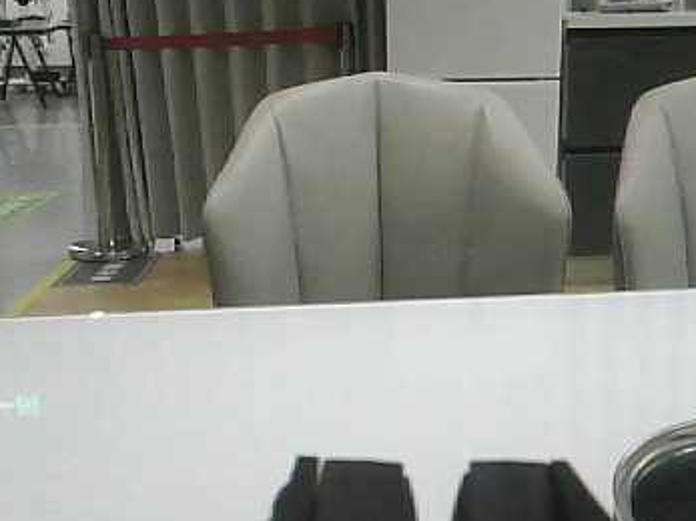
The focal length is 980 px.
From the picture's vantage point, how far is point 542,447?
601mm

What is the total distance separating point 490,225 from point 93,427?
75.4cm

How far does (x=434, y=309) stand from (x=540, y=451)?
0.289m

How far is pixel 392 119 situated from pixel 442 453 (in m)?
0.835

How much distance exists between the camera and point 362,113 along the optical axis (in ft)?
4.500

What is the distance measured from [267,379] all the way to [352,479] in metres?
0.632

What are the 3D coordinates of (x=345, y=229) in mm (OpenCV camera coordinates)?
(-2, -43, 1358)

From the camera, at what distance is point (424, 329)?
0.824 m

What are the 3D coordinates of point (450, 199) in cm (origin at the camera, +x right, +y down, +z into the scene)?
(14.0, -8.4, 134.1)

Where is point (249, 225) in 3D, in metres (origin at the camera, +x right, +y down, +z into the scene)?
(-0.125, -0.045, 1.278)

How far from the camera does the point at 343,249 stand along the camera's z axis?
1357 millimetres

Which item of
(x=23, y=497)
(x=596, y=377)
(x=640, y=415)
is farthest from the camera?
(x=596, y=377)

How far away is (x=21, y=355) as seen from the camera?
79.6cm

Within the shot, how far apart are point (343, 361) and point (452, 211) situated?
0.615 m

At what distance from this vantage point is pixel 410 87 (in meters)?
1.379

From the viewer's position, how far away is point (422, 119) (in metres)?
1.360

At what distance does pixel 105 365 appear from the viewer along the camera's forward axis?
2.526 ft

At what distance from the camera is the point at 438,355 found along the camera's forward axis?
0.762m

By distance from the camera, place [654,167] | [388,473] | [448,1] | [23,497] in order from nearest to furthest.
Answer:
[388,473]
[23,497]
[654,167]
[448,1]

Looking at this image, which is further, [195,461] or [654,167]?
[654,167]

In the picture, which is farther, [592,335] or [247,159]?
[247,159]

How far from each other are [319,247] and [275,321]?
0.497 m

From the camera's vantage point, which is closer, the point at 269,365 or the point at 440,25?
the point at 269,365
